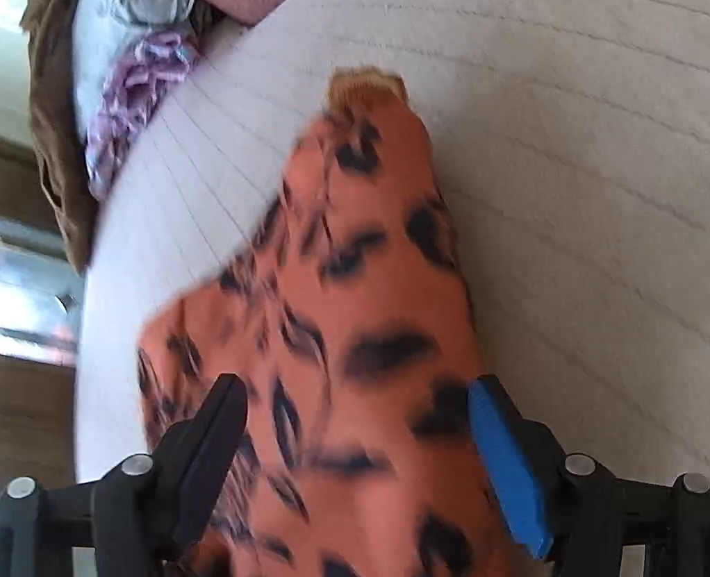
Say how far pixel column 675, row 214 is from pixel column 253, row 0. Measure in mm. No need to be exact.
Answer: 509
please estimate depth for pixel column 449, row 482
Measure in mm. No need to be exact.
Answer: 111
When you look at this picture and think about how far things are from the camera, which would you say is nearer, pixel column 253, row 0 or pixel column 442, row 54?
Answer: pixel column 442, row 54
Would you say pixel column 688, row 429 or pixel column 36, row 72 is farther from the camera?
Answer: pixel column 36, row 72
